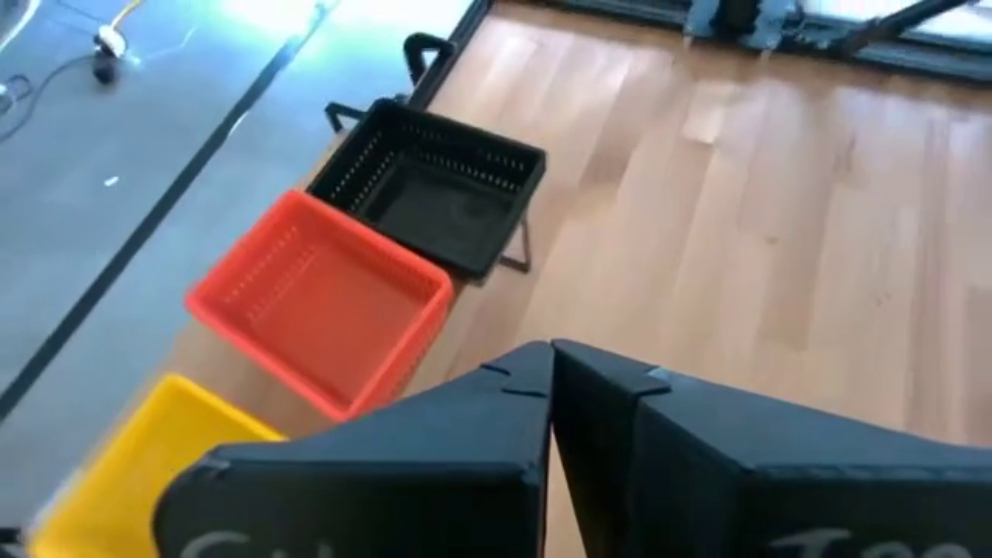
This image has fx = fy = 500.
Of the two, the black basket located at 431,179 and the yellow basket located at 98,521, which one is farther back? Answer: The black basket
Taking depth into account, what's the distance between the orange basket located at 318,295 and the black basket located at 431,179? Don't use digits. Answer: Five inches
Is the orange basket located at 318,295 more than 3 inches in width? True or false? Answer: True
